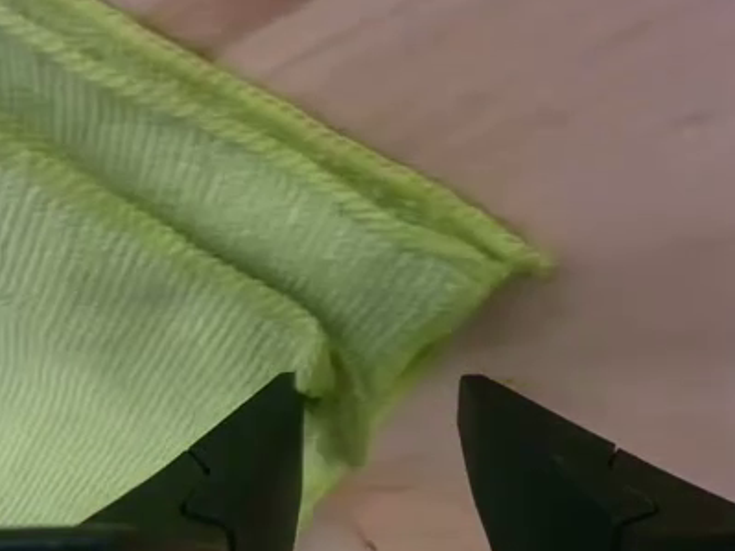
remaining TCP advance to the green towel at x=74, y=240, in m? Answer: About 0.007 meters, forward only.
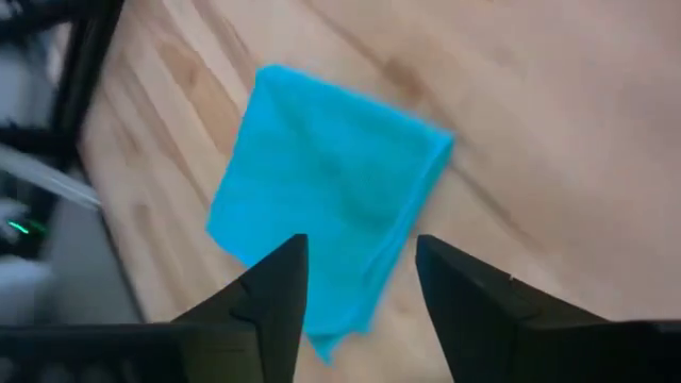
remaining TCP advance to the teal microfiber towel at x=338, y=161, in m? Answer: About 0.114 meters, forward only.
